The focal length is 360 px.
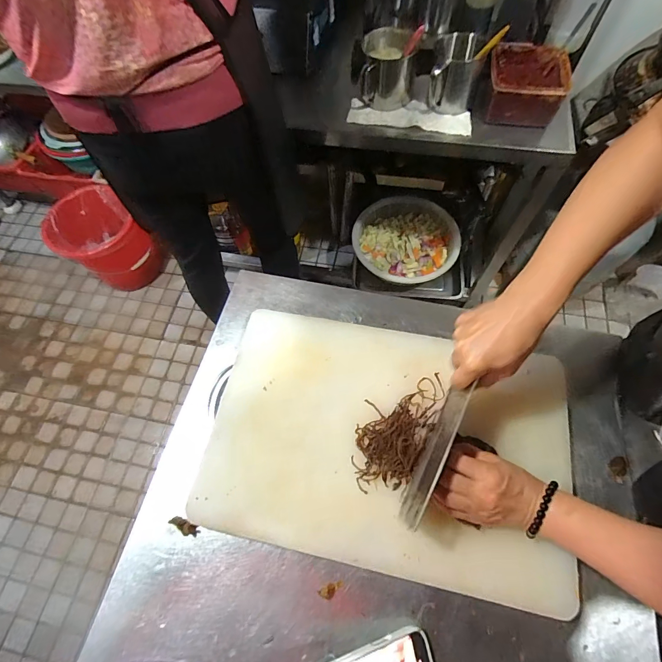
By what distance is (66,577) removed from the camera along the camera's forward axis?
1.044m

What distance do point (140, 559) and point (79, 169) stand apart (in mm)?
1585

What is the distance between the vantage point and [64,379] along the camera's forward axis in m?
1.316

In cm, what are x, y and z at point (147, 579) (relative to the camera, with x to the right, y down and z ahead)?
(-21.7, 29.3, 42.4)

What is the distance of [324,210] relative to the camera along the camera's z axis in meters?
1.456

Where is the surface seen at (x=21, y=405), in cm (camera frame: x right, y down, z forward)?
(-110.3, 26.6, 127.0)

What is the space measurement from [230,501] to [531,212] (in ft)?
2.998

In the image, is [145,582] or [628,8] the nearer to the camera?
[145,582]

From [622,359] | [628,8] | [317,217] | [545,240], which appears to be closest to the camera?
[545,240]

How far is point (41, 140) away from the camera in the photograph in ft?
4.321

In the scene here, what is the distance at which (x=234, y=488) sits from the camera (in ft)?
1.443

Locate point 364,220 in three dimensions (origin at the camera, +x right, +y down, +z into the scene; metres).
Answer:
(0.123, -0.412, 1.321)

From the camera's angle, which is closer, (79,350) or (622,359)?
(622,359)

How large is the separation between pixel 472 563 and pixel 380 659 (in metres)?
0.133

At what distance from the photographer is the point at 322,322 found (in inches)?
21.09

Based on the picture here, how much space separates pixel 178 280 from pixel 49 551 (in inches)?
39.36

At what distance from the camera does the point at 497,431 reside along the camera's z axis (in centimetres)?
47.7

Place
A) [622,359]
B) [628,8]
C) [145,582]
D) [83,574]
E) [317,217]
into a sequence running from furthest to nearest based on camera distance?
[317,217] → [83,574] → [628,8] → [622,359] → [145,582]

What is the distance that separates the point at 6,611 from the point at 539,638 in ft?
4.473

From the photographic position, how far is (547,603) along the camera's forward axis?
381 mm

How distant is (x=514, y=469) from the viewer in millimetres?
389

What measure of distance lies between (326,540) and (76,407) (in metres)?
1.244

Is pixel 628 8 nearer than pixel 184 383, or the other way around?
pixel 628 8
